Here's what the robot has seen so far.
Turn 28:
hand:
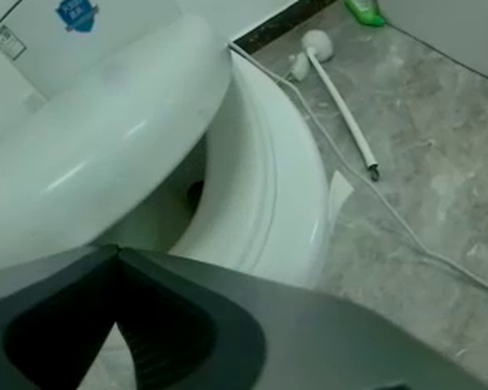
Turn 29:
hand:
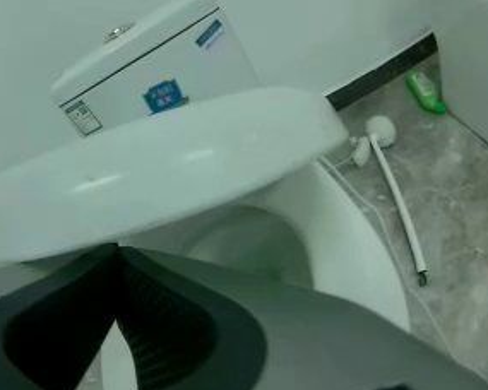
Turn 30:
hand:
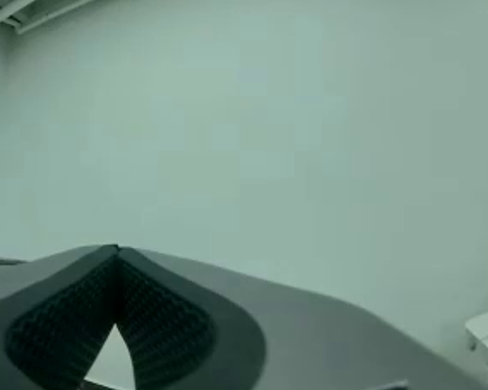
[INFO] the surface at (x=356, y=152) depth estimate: 46 inches
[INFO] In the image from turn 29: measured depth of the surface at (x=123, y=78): 14 inches
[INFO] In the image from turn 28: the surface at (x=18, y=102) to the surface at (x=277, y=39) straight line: 42 inches
